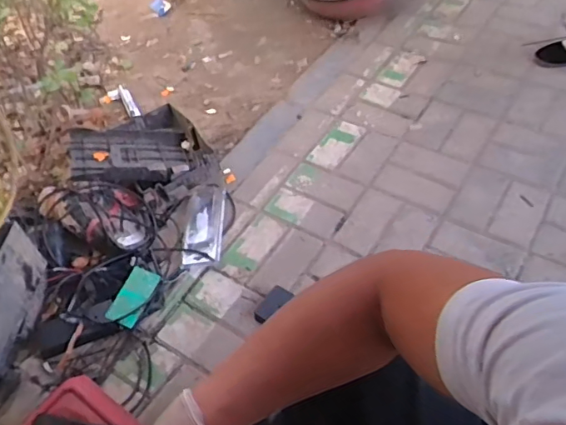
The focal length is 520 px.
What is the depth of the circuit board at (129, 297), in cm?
114.2
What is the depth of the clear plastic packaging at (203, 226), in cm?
126.8
